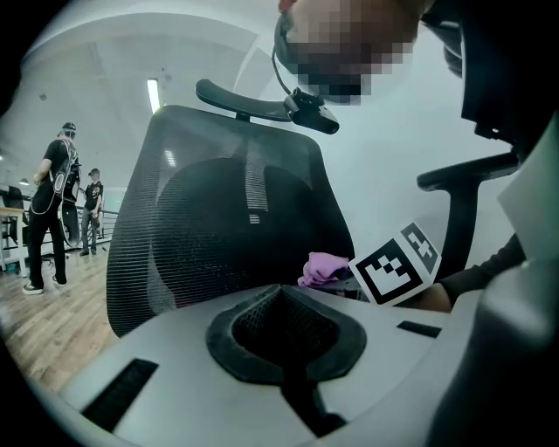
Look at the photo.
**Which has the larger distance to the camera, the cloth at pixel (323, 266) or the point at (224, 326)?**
The cloth at pixel (323, 266) is farther.

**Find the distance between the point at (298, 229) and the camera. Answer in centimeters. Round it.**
It's roughly 26 centimeters from the lens.

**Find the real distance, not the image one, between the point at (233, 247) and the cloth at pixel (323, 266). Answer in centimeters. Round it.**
Approximately 15 centimeters.

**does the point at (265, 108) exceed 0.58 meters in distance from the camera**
nope

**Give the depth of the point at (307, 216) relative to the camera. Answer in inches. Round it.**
The depth is 11 inches.

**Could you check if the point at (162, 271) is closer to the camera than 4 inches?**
nope

